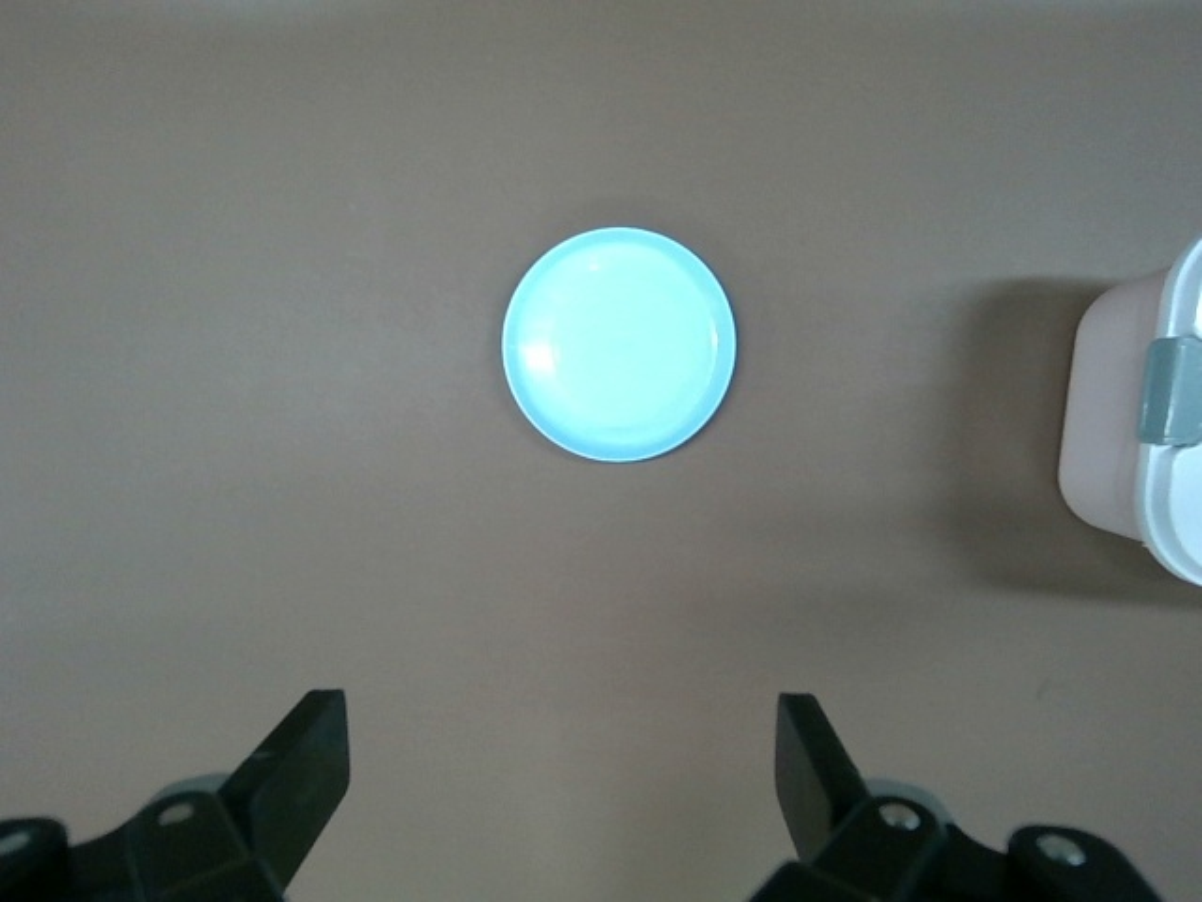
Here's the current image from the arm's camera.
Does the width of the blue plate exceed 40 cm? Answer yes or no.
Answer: no
